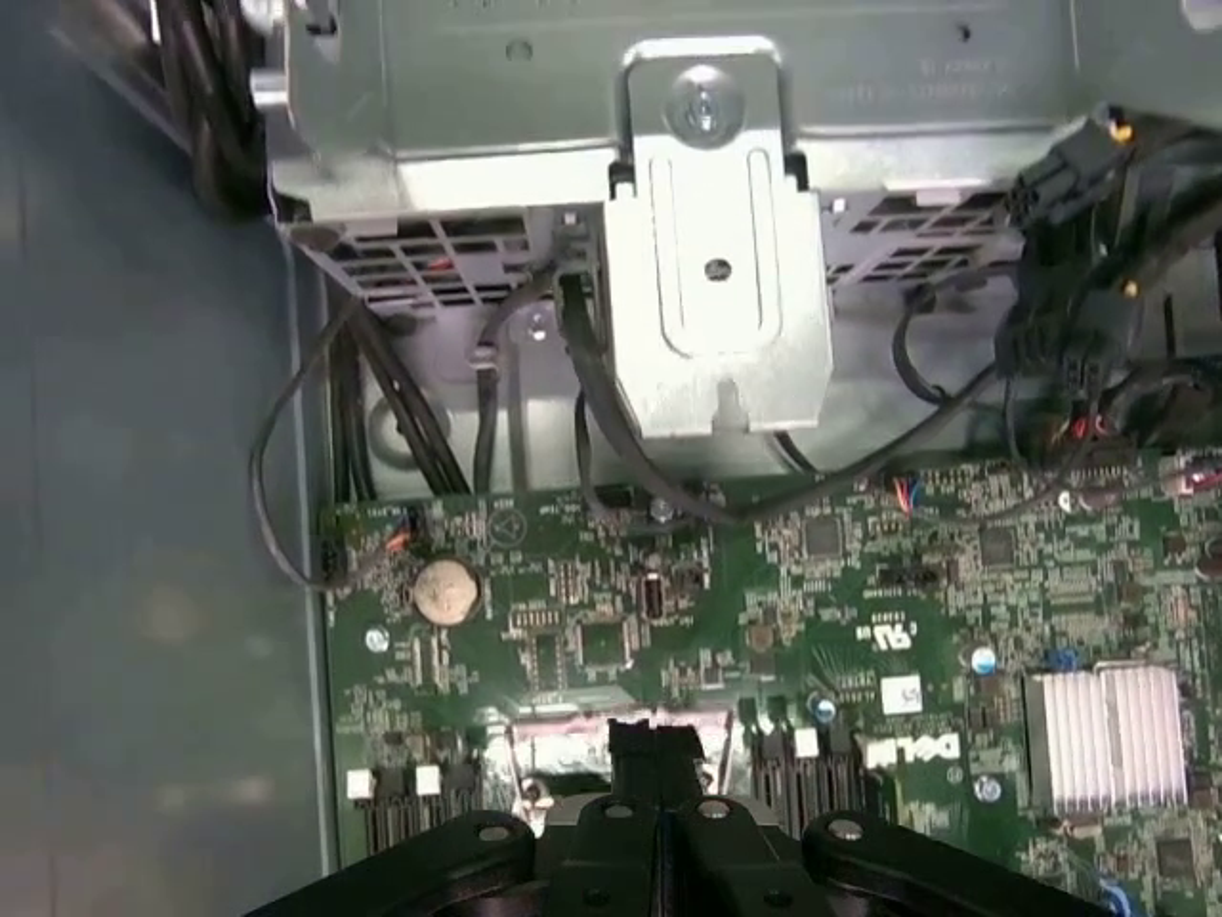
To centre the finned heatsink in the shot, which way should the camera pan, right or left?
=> right
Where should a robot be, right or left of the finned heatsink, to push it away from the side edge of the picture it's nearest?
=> right
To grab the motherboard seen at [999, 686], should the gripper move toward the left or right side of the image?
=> right
